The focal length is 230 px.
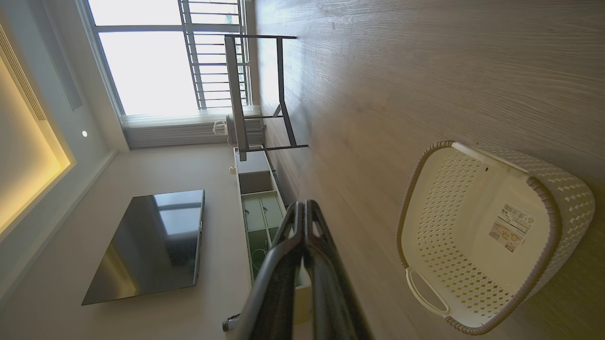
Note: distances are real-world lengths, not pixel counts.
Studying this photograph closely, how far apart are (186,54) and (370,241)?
3573 mm

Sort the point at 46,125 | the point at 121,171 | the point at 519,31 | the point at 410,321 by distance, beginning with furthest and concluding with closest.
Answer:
1. the point at 121,171
2. the point at 46,125
3. the point at 410,321
4. the point at 519,31

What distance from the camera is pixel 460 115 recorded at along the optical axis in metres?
0.511

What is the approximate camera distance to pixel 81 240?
193.6 cm

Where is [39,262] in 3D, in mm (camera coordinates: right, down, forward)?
(-2046, 726, 1727)

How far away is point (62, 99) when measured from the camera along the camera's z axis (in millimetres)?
2469

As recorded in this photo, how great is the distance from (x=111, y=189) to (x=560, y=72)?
3339 mm

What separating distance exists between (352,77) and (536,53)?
2.133 ft

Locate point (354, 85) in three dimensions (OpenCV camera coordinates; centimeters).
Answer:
(21.6, -34.4, 94.8)

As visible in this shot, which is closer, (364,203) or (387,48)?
(387,48)

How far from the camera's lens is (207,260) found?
185.0 cm

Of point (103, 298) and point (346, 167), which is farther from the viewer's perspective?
point (103, 298)

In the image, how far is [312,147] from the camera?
1.543 m

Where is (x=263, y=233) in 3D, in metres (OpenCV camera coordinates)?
(-0.279, 0.475, 1.750)

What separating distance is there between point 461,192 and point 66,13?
4.024m

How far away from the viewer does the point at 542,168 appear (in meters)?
0.308

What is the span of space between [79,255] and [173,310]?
1.003 m

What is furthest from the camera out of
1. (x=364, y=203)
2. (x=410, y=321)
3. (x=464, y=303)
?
(x=364, y=203)

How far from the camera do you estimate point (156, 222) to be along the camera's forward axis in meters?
2.011

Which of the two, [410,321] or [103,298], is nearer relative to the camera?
[410,321]

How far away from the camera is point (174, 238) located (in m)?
1.869

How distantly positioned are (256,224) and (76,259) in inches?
57.64

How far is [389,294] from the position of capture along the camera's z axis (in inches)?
32.73
